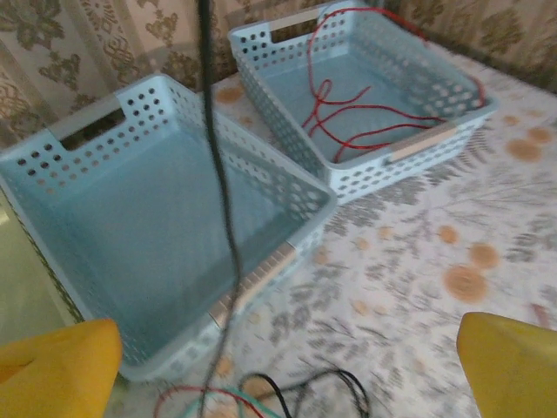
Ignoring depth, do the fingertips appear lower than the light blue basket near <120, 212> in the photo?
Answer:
Yes.
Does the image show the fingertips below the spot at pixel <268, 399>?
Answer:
No.
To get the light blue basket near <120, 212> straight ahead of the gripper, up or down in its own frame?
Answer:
Down.
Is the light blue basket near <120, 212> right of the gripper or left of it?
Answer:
Left.
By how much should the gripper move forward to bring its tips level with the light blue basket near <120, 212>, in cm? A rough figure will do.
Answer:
28 centimeters.
